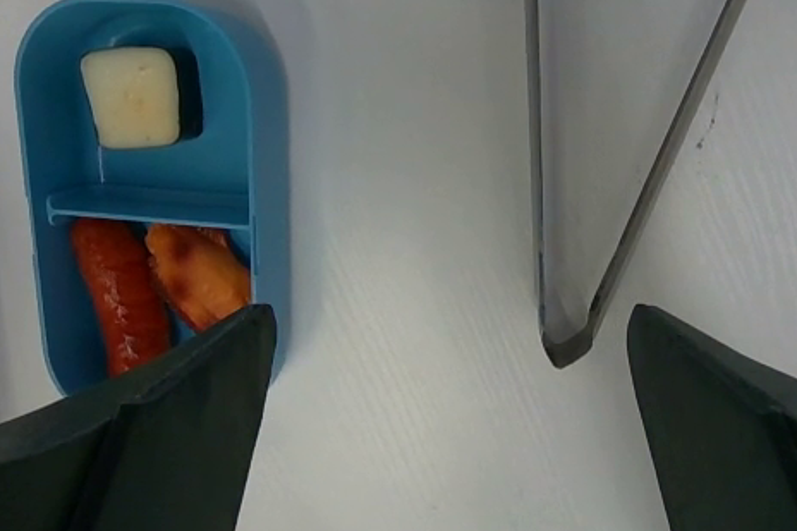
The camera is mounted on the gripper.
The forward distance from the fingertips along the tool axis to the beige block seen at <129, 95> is 14 centimetres.
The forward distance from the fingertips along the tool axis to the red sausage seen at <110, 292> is 9 centimetres.
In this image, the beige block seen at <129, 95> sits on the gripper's left.
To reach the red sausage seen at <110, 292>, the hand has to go left.
